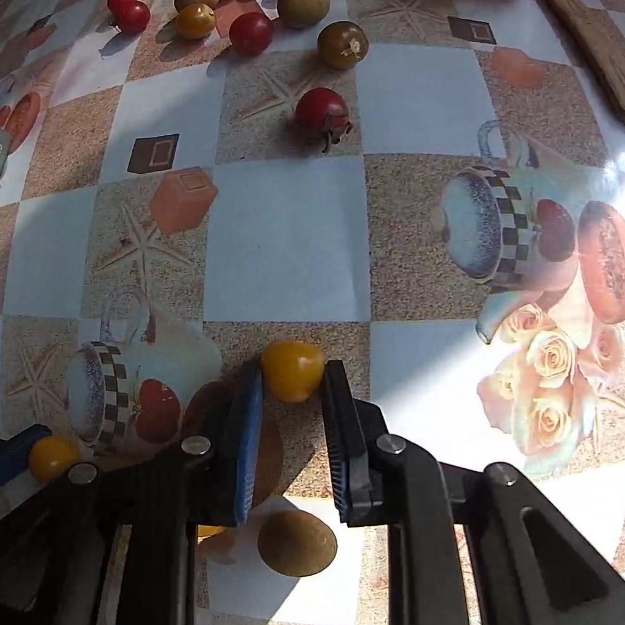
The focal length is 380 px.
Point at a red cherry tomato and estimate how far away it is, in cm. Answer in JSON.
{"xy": [250, 35], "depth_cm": 14.9}
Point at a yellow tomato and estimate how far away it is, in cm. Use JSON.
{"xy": [291, 364], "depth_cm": 11.4}
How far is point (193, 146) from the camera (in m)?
0.158
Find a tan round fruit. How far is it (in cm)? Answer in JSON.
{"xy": [304, 1], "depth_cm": 14.5}
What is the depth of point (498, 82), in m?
0.141
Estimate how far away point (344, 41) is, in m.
0.136
